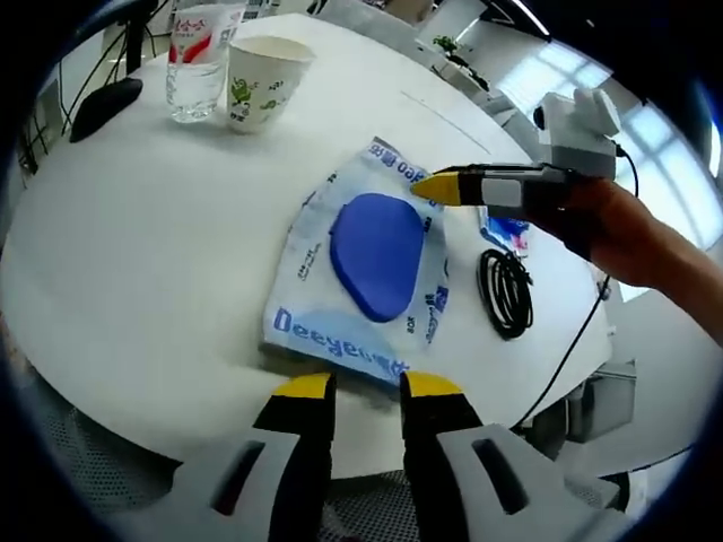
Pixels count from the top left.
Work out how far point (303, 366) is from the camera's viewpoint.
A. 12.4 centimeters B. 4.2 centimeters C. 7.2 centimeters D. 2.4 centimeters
A. 12.4 centimeters
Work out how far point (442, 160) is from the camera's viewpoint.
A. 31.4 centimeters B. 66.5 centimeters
A. 31.4 centimeters
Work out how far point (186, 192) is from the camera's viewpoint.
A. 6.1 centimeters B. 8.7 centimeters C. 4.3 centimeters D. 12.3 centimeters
D. 12.3 centimeters
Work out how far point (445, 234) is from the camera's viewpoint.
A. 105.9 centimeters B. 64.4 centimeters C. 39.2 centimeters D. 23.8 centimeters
D. 23.8 centimeters
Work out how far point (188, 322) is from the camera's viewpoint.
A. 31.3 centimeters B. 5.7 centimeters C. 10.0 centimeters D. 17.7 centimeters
C. 10.0 centimeters
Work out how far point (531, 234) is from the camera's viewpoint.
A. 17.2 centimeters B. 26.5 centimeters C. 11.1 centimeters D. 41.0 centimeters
D. 41.0 centimeters
